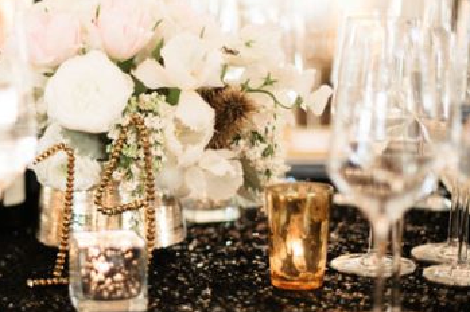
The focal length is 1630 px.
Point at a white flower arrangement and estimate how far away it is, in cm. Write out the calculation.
Location: (169, 89)
Endpoints: (28, 54), (319, 110)
Size in the image = sqrt((319 - 28)^2 + (110 - 54)^2) = 296 px
Real size: about 25.1 cm
Distance from the camera = focal length * real size / size in the image = 1630 * 25.1 / 296 = 138.2 cm
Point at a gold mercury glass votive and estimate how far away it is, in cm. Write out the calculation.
Location: (298, 234)
Endpoints: (296, 289), (300, 182)
Size in the image = sqrt((300 - 296)^2 + (289 - 182)^2) = 107 px
Real size: about 8.7 cm
Distance from the camera = focal length * real size / size in the image = 1630 * 8.7 / 107 = 132.5 cm
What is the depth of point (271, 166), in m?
1.432
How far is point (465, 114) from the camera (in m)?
1.143
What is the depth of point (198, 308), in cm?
125.1
